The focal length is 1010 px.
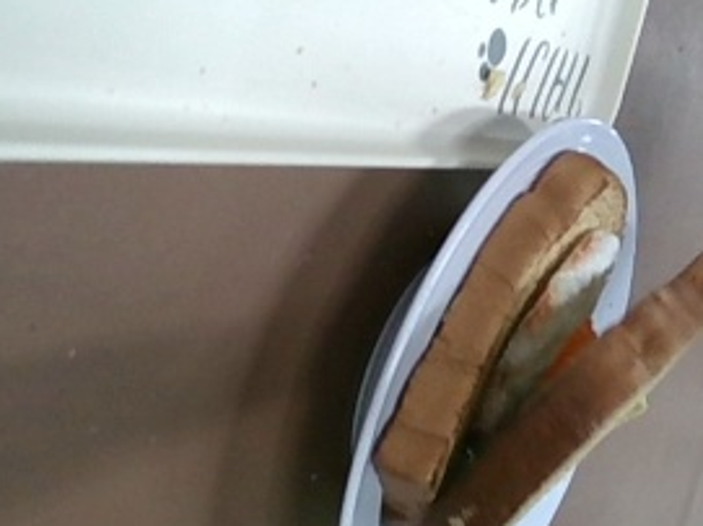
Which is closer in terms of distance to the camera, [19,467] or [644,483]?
[19,467]

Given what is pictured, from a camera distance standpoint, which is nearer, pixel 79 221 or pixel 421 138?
pixel 79 221

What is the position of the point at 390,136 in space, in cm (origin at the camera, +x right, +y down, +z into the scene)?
(1.2, -3.9, 30.6)

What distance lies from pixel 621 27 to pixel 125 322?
0.27 m

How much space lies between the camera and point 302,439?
31.9 centimetres

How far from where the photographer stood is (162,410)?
0.841ft

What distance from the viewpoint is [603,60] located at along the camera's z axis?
424 mm

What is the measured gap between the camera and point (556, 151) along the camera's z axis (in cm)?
33.6

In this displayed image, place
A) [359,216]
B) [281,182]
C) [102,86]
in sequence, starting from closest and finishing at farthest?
[102,86] < [281,182] < [359,216]

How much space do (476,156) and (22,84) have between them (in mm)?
191

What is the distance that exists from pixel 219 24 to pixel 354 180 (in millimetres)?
82

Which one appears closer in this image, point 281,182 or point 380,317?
point 281,182

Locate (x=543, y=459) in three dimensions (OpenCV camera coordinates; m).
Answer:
(0.055, 0.056, 0.286)

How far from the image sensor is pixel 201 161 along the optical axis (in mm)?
226

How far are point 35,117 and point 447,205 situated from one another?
186 millimetres

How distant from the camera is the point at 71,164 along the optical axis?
208mm

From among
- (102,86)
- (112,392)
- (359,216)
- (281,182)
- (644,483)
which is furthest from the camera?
(644,483)

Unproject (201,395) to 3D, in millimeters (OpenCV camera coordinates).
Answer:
(-39, 35, 268)

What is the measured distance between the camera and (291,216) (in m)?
0.28

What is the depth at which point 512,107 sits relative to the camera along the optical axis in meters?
0.37

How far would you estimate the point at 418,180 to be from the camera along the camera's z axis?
331 mm

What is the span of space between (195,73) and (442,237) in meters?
0.15

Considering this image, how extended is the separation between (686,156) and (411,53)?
342 millimetres
